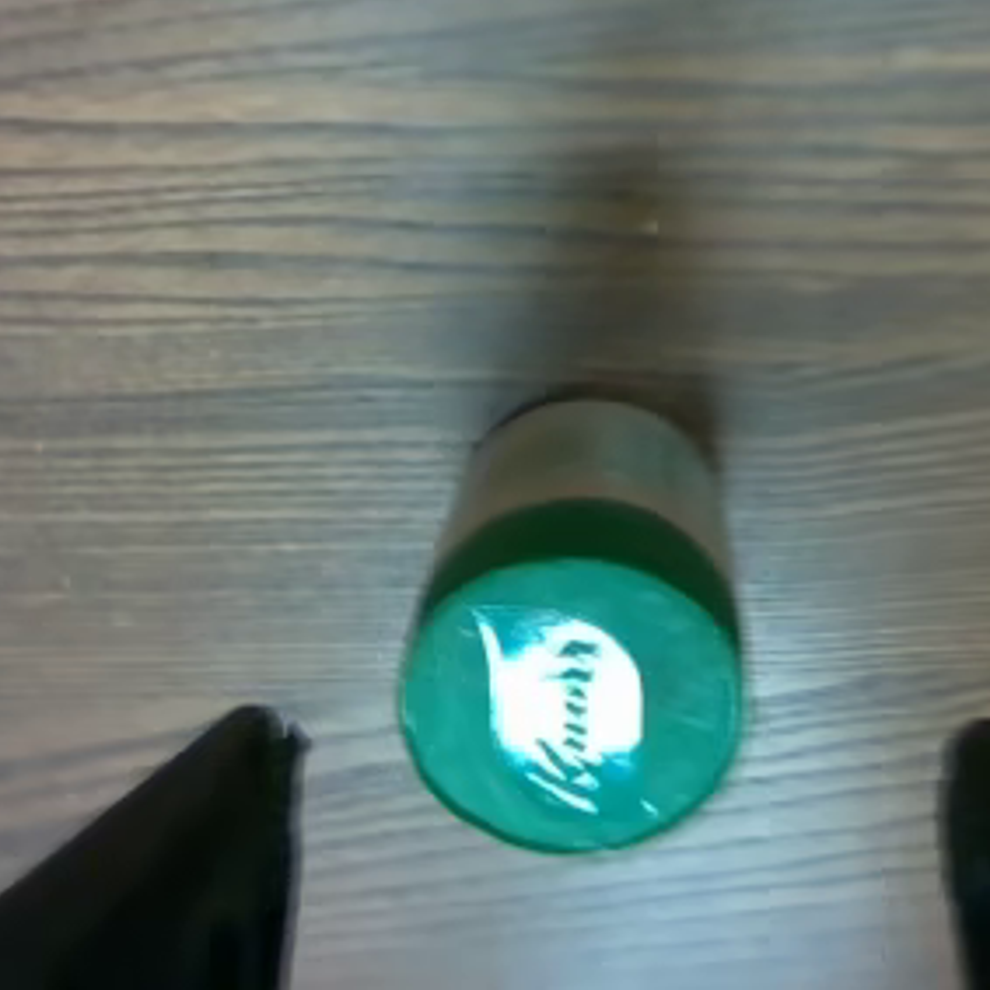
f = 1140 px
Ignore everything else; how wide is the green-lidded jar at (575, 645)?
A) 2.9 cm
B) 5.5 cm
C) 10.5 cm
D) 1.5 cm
B
